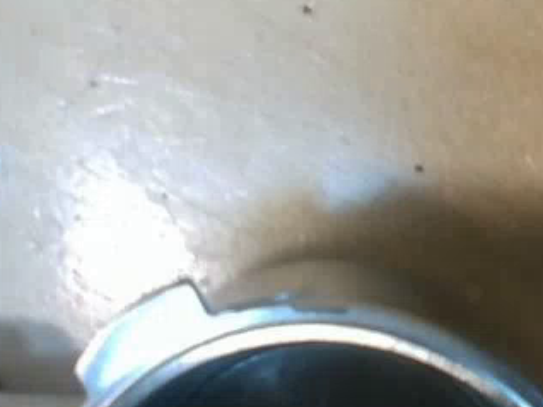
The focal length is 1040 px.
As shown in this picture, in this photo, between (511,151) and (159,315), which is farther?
(511,151)

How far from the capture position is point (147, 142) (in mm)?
136

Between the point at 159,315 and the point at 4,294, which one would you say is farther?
the point at 4,294

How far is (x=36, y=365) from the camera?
14.3 centimetres

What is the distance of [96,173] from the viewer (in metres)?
0.14

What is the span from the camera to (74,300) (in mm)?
141

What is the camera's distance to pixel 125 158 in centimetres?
13.7

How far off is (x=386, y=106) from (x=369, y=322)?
0.133ft

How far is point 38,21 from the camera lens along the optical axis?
136 mm

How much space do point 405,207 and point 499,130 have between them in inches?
0.58

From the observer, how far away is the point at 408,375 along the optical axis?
12.0 cm

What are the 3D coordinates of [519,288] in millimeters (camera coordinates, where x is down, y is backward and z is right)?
(11, -129, 31)

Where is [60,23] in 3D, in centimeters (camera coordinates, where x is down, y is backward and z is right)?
(-2.3, -13.6, -2.6)

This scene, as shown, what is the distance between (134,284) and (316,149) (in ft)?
0.10

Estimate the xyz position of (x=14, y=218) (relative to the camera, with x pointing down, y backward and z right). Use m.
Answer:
(0.002, -0.141, -0.034)

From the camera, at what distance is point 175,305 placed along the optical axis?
0.346ft

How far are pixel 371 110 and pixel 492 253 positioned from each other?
0.077 ft

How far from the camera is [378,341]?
0.313ft

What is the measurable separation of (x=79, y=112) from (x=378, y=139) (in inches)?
1.52

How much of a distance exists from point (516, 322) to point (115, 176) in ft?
0.18
